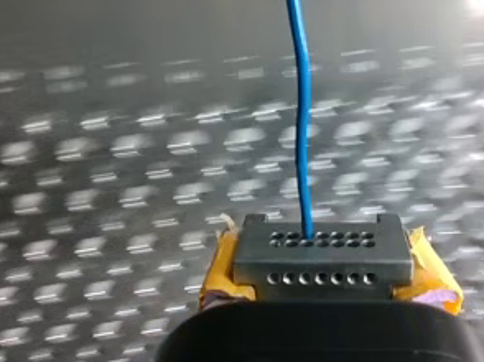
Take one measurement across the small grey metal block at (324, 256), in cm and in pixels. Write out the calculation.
Physical span ≈ 4.0 cm
Edges: (234, 256), (410, 256)
Span in pixels = 410 - 234 = 176 px
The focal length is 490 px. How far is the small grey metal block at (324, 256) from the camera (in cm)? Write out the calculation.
Depth = focal length * physical span / span in pixels = 490 * 4.0 / 176 = 11.1 cm
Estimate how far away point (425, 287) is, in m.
0.113
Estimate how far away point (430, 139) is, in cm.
18.2
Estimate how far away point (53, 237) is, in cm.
19.3
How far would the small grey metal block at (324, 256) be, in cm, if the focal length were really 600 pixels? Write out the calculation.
Depth = focal length * physical span / span in pixels = 600 * 4.0 / 176 = 13.6 cm
